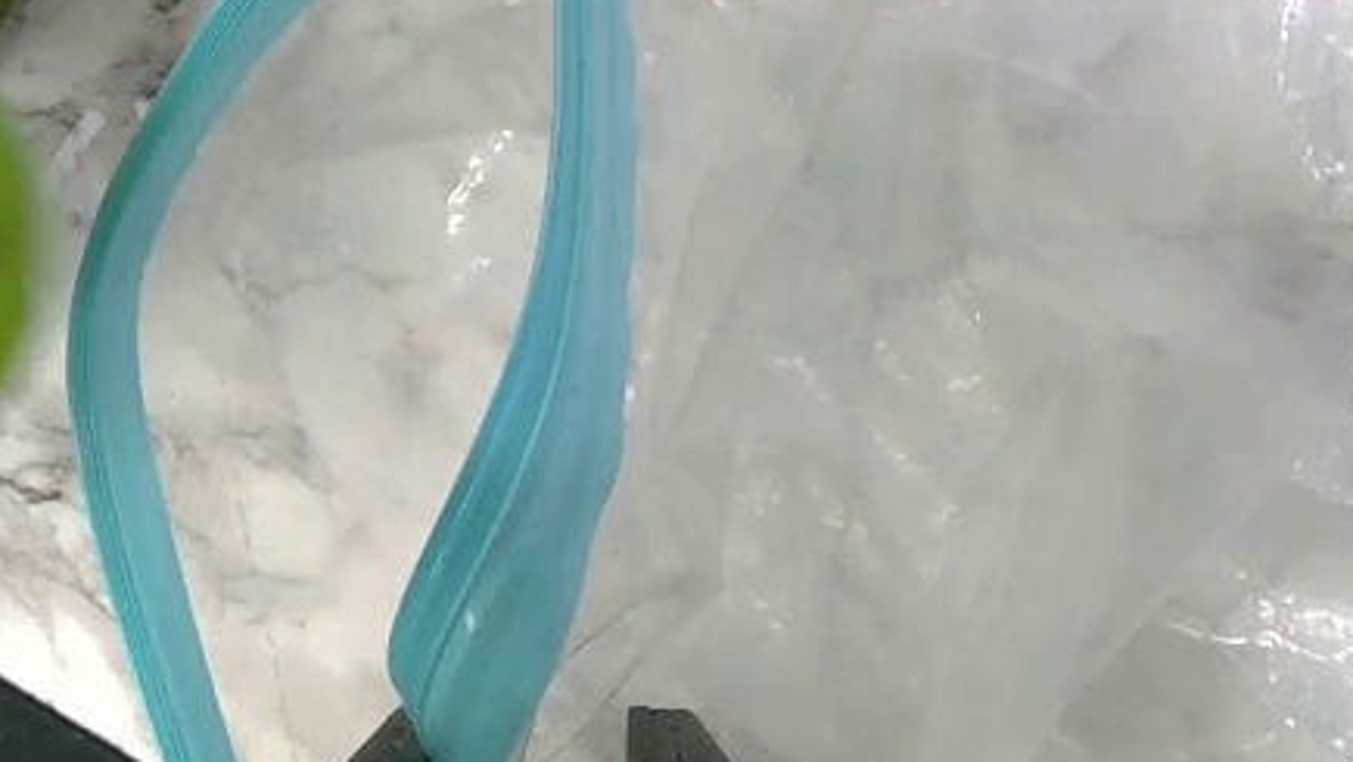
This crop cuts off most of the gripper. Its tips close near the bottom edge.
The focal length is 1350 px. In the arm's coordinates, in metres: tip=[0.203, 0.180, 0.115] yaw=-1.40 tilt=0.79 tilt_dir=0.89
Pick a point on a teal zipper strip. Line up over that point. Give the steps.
Teal zipper strip: at (499, 583)
Going straight down, the gripper lands at: (894, 515)
Offset right in the image ≈ 0.004 m
Offset up in the image ≈ 0.021 m (measured in the arm's xy plane; from this camera angle, the point appears below the landing spot)
Image right, in the arm's axes = (cos(yaw), sin(yaw)) = (cos(-1.40), sin(-1.40)) = (0.170, -0.985)
Image up, in the arm's axes = (-sin(yaw), cos(yaw)) = (0.985, 0.170)
Move = offset right × image right + offset up × image up = 0.004 × (0.170, -0.985) + 0.021 × (0.985, 0.170) = (0.021, 0.000) m
Goal = tip + move = (0.203, 0.180) + (0.021, 0.000) = (0.224, 0.180) m
Length of the move = √(0.021² + 0.000²) = 0.021 m
Lined up before the move (within 0.02 m)? 0.021 ≥ 0.02, so no
